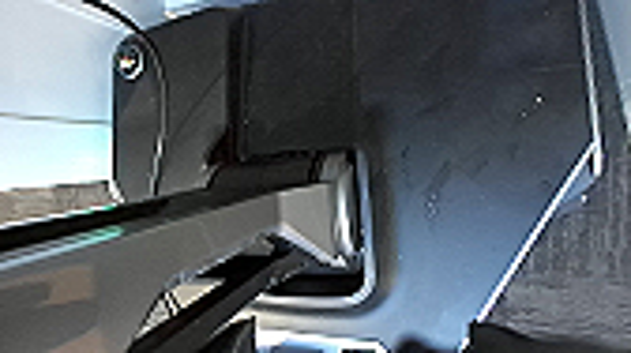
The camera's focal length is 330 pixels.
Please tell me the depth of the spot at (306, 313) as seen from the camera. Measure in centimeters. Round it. 42 centimeters
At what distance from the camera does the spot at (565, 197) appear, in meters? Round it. 0.34 meters
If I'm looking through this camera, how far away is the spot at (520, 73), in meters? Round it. 0.35 meters
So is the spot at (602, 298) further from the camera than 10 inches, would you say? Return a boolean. True
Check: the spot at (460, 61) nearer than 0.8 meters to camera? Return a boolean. True
